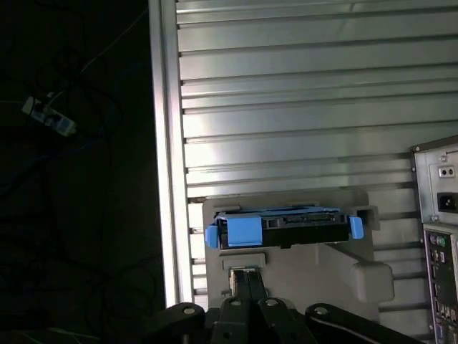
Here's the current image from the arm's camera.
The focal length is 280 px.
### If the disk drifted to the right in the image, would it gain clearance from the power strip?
Yes.

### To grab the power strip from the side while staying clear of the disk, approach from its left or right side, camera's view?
Left.

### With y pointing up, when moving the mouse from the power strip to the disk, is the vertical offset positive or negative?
Negative.

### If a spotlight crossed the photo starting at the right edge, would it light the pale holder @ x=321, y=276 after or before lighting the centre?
Before.

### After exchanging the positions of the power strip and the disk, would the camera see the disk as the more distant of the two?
Yes.

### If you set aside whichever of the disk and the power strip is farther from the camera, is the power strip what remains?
No.

